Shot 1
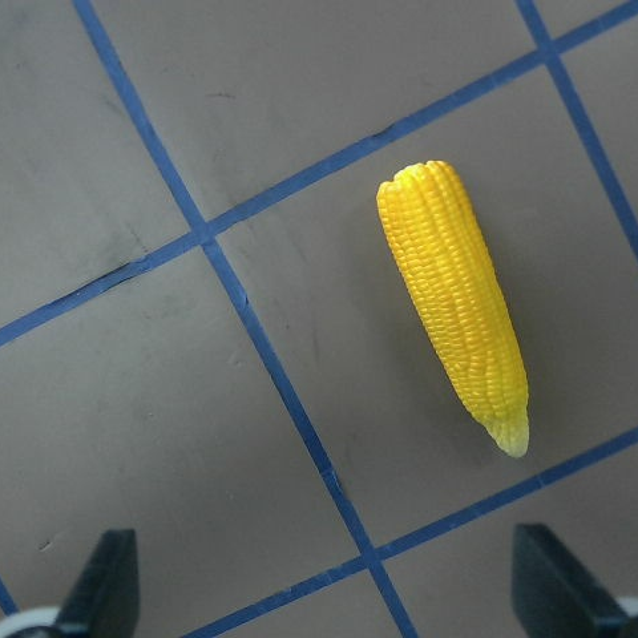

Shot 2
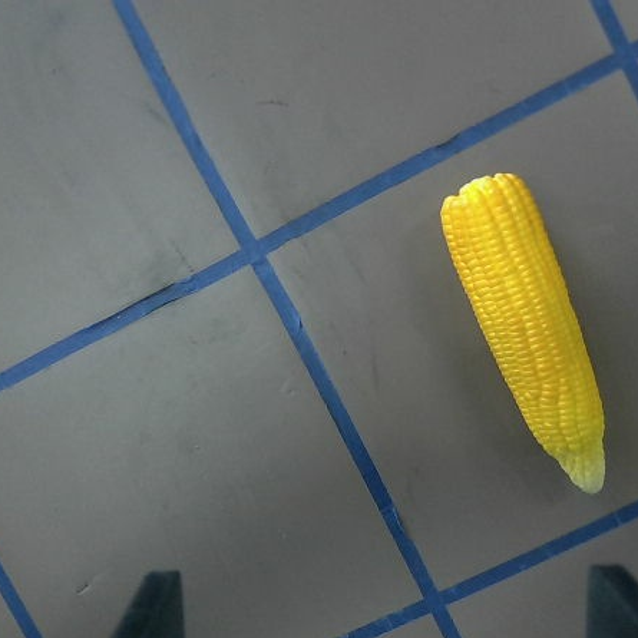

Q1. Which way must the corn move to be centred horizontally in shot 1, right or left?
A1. left

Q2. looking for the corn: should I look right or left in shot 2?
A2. right

